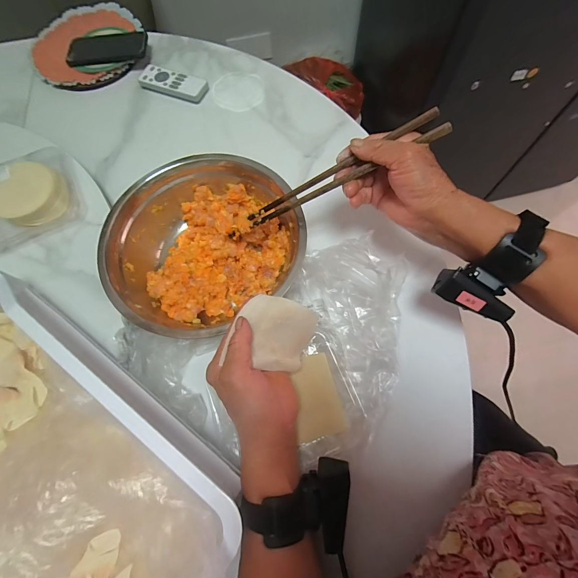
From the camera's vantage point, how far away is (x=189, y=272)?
37.6 cm

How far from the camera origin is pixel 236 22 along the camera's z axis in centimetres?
111.7

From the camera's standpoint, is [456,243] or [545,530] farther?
[456,243]

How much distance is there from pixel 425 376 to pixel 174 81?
1.955 feet

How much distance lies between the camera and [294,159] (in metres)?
0.482

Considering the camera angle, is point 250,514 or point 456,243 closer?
point 250,514

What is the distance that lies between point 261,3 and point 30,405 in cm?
138.2

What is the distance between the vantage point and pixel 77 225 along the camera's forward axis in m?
0.413

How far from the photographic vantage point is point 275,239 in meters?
0.405

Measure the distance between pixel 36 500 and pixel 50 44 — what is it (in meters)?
0.707

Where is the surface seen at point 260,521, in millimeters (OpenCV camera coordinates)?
(-24, 193, 262)

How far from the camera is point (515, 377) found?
1.167 metres

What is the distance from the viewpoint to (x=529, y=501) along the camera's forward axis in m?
0.224

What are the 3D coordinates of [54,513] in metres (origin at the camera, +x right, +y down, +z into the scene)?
(-0.195, 0.187, 0.262)

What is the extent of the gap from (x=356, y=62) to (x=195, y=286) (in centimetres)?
135.3

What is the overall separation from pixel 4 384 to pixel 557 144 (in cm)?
148.3

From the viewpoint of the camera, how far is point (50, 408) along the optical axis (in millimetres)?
311

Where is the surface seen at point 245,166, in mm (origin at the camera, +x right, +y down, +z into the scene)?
(-56, -156, 400)

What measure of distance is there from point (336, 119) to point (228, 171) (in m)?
0.215

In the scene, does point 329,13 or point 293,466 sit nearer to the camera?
point 293,466

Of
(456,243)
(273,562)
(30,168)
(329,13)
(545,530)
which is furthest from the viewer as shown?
(329,13)

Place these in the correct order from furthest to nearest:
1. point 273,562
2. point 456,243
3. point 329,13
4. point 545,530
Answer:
1. point 329,13
2. point 456,243
3. point 273,562
4. point 545,530

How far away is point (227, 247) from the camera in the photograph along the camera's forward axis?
393mm
